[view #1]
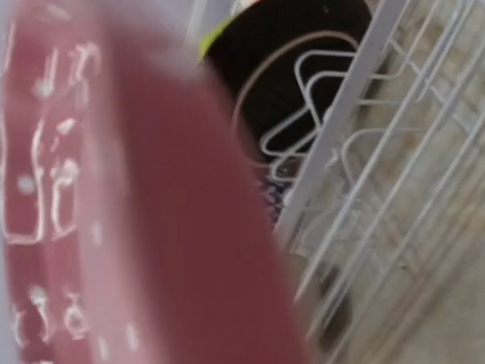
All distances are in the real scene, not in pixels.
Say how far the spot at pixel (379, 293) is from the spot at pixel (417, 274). roughly 4.4 cm
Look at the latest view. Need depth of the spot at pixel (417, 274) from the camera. roughly 36.3 cm
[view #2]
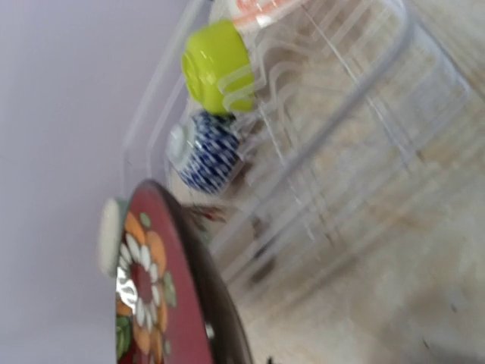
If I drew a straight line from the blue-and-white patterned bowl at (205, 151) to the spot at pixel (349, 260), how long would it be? roughly 21.3 cm
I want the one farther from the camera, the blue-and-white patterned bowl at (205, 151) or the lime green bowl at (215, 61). the blue-and-white patterned bowl
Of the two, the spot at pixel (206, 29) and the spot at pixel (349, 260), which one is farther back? the spot at pixel (206, 29)
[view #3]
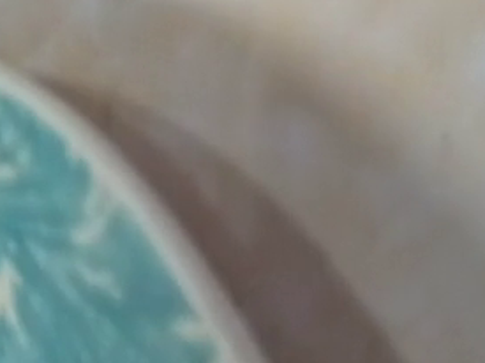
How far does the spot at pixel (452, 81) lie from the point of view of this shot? roughly 10.8 cm
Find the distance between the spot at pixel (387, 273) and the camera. roughly 11.5 cm
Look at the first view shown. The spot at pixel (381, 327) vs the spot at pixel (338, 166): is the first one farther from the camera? no
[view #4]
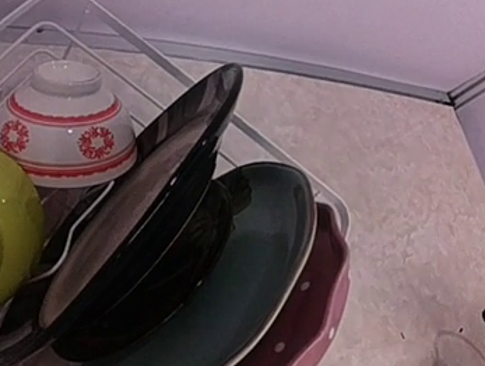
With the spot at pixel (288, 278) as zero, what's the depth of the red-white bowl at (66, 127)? roughly 6.8 cm
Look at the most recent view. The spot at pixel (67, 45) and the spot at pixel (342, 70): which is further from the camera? the spot at pixel (342, 70)
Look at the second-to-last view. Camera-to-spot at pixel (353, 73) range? roughly 11.7 cm
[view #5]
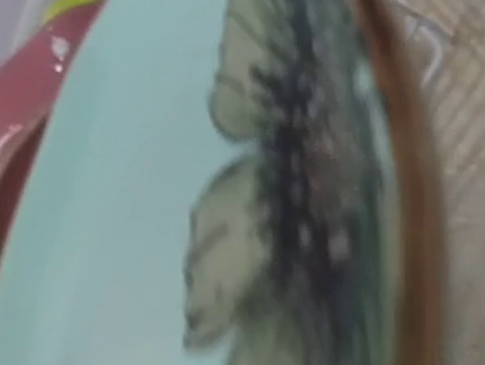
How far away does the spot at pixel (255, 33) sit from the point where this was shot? roughly 11.7 cm
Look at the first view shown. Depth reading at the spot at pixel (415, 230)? roughly 37.0 cm
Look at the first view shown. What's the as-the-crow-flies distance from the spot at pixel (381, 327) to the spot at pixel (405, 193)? roughly 9.4 cm
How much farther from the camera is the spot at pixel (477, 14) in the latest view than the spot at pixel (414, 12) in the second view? 5.9 cm
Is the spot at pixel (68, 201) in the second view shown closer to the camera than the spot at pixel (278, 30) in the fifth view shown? no
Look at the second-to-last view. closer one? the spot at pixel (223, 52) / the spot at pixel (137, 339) the spot at pixel (137, 339)
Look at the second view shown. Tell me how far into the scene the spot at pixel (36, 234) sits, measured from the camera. roughly 64.1 cm
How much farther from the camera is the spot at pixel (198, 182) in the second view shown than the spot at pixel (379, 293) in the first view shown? 6.7 cm
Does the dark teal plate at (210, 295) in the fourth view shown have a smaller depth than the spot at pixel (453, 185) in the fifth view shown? yes
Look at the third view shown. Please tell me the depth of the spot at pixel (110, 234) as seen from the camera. roughly 11.3 cm
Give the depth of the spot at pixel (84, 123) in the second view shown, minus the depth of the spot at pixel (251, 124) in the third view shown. 53.2 cm
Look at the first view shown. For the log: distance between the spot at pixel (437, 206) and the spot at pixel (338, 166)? roughly 13.3 cm
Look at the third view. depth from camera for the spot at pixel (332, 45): roughly 11.9 cm
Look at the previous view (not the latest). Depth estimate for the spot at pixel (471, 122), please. roughly 92.8 cm
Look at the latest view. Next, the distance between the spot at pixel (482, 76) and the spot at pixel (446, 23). roughly 3.7 cm
